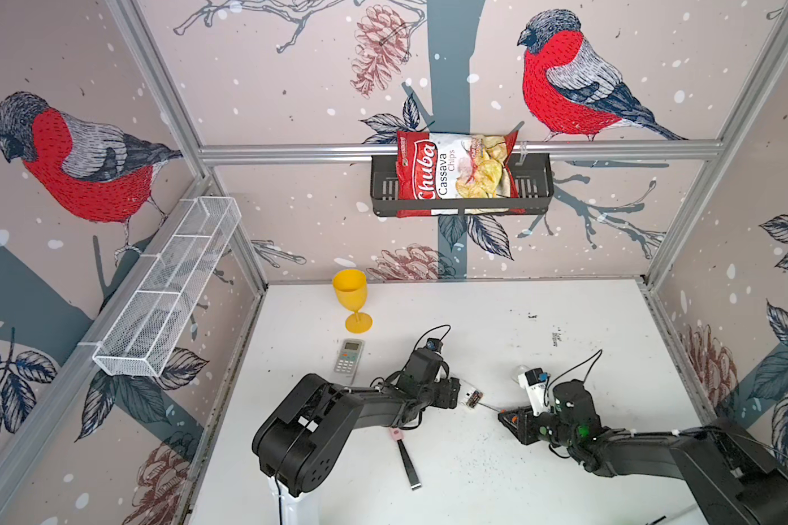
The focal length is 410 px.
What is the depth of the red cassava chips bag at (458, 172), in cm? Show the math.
True size ≈ 16.3 cm
Edge pixels: (456, 133), (460, 212)
Size in the image = √((460 − 456)² + (212 − 133)²) = 79 px
Distance = focal length × true size ÷ size in the image = 410 × 16.3 ÷ 79 = 84.6 cm
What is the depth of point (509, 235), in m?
1.174
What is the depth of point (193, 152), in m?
0.926
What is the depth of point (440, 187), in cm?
89.2
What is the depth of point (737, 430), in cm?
50.1
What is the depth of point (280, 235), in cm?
114.4
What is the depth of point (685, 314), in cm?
112.5
